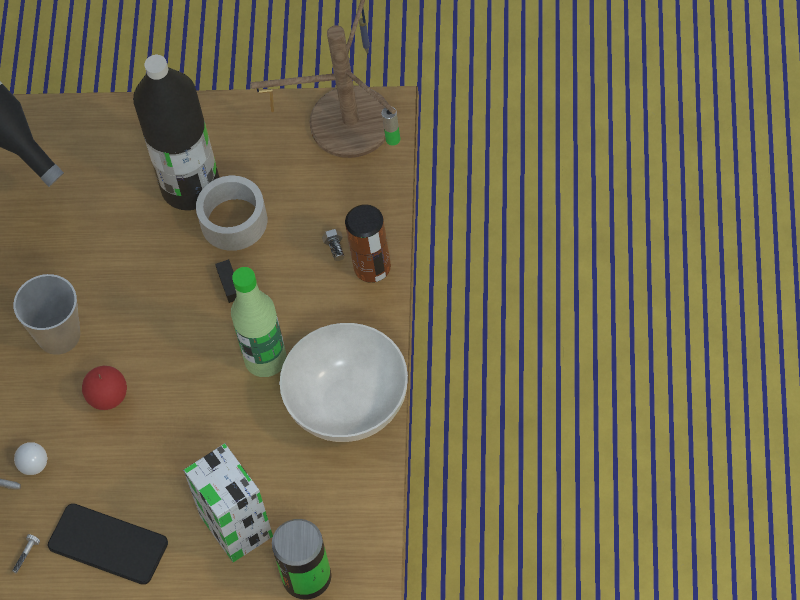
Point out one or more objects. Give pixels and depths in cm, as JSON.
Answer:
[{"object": "bolt", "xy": [27, 549], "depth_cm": 342.8}, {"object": "bottle", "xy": [256, 326], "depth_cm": 341.8}]

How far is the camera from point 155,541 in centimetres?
342.4

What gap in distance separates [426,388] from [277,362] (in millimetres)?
707

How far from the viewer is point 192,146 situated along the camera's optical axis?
3.554m

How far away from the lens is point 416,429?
13.640 ft

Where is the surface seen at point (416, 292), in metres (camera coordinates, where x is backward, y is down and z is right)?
(-4.283, -0.013, 0.028)

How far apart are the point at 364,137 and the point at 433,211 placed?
66.6 centimetres

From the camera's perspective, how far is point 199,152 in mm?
3579

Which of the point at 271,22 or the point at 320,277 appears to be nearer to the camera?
the point at 320,277

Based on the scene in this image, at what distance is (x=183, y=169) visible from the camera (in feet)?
11.776

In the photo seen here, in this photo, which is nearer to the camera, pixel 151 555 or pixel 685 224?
pixel 151 555

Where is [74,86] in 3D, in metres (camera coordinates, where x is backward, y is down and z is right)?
(-4.544, -0.382, -0.582)

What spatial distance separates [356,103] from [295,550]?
73.8 cm

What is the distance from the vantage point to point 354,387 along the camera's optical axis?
11.543 feet

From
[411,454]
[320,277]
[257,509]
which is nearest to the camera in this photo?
[257,509]

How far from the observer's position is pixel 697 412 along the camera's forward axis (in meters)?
4.132

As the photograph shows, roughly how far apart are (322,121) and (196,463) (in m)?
0.645

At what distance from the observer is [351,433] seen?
3475 mm
